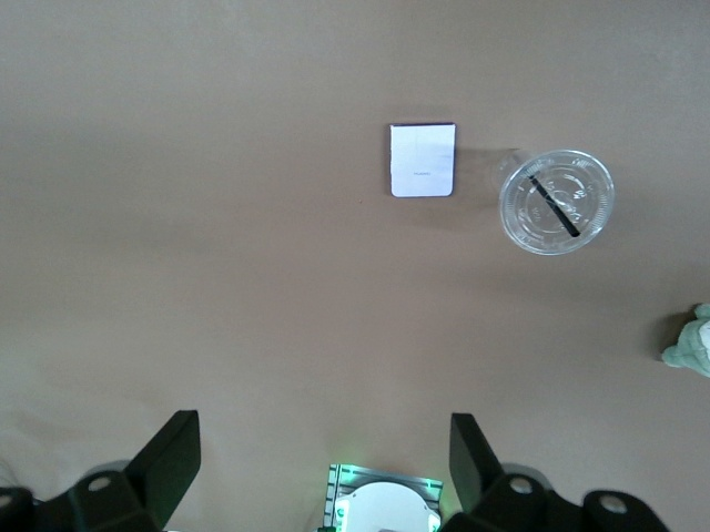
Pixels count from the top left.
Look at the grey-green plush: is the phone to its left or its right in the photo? left
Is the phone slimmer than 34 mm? No.
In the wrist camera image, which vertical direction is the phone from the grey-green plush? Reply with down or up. up
